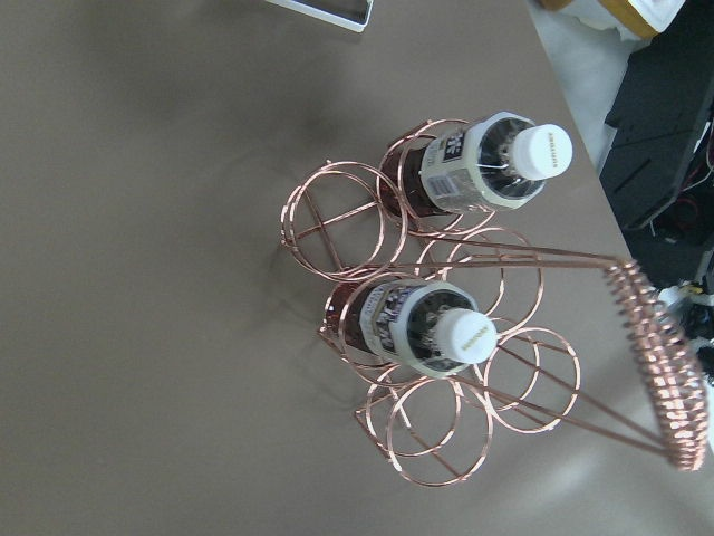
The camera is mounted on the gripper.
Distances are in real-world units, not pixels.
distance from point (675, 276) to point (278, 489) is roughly 48.7 cm
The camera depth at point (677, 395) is 23.9 cm.
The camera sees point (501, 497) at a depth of 54.9 cm.
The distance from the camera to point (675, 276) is 58.5 cm.
